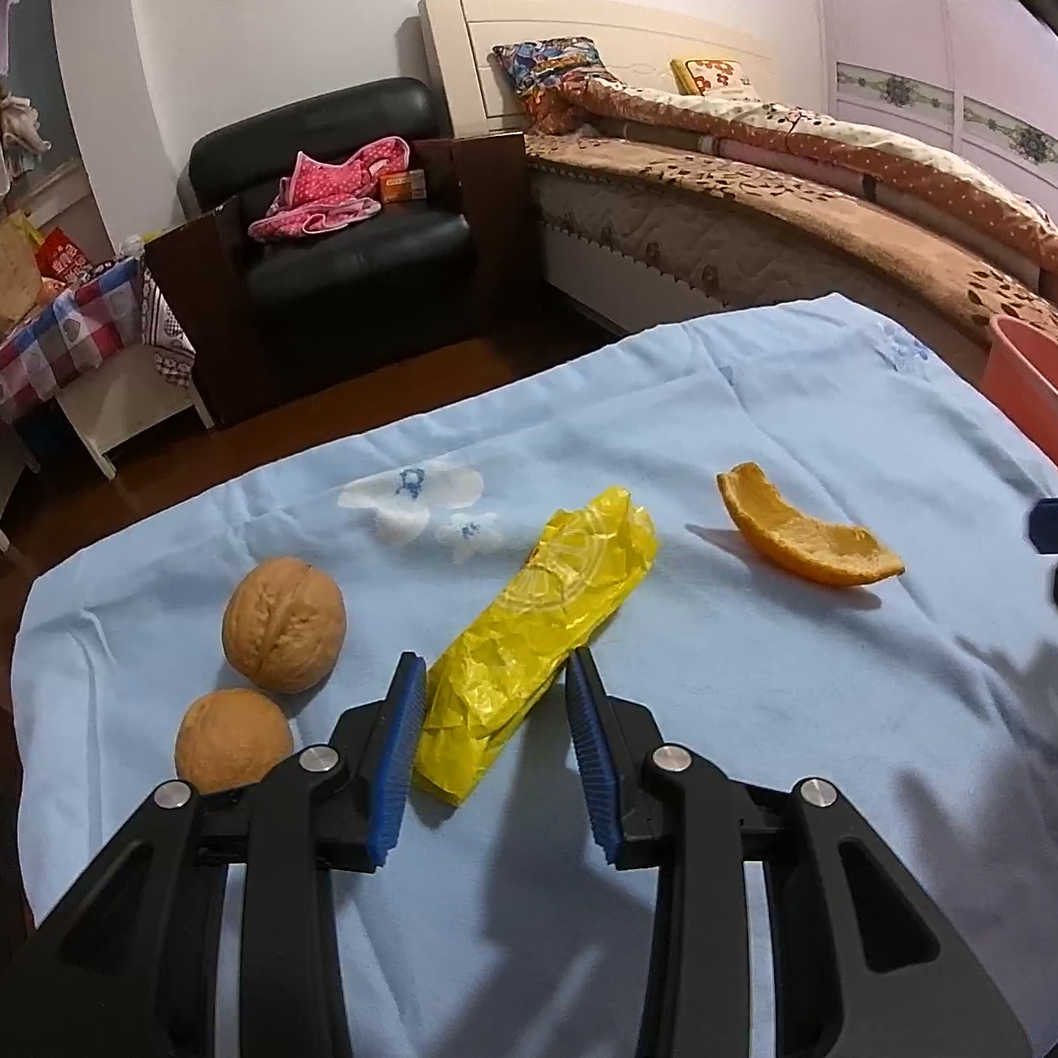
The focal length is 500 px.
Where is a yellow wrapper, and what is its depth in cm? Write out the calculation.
Position in the image: (590, 556)
Edge pixels: (487, 608), (559, 666)
Apparent size = sqrt((559 - 487)^2 + (666 - 608)^2) = 92 px
Real size ≈ 2.3 cm
Distance from the camera = focal length * real size / apparent size = 500 * 2.3 / 92 = 12.5 cm
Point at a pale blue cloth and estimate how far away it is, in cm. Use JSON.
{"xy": [816, 402], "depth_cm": 19.4}
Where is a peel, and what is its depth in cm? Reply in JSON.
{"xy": [825, 553], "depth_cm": 13.2}
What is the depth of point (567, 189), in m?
0.911
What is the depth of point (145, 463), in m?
1.114
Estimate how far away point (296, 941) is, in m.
0.041
